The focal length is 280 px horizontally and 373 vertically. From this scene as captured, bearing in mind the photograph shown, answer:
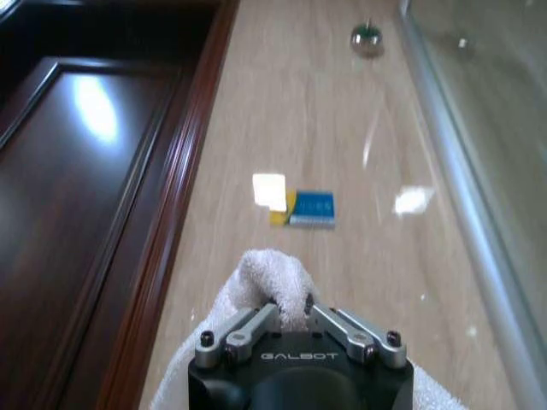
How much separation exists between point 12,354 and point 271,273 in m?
0.585

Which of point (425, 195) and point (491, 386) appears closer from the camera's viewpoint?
point (491, 386)

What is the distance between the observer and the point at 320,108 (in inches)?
26.52

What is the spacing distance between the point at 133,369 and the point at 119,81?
0.800 meters

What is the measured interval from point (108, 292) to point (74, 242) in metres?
0.145

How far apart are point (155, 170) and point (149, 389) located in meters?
0.441

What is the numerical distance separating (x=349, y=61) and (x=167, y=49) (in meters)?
0.664

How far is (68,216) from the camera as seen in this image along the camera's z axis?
2.093 feet

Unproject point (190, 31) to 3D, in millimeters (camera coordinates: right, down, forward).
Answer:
(-321, -496, 1024)

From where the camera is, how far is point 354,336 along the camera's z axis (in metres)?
0.134

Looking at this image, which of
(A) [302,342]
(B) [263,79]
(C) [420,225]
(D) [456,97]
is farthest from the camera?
(B) [263,79]

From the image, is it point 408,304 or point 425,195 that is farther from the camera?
point 425,195

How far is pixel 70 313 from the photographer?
525mm

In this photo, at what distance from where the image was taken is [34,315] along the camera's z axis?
1.731 feet

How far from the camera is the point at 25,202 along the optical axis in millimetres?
664

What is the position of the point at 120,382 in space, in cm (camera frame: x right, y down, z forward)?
(-20.5, 17.2, 35.9)

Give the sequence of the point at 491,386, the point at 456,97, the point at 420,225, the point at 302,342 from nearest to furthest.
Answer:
the point at 302,342, the point at 491,386, the point at 420,225, the point at 456,97

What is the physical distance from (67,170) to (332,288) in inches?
27.97

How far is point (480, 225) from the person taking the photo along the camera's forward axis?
1.547 feet

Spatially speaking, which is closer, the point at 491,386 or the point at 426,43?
the point at 491,386

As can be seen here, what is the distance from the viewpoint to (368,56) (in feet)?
2.600

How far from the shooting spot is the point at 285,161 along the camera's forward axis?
0.583 m

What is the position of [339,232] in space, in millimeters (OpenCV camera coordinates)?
(114, 33, 493)
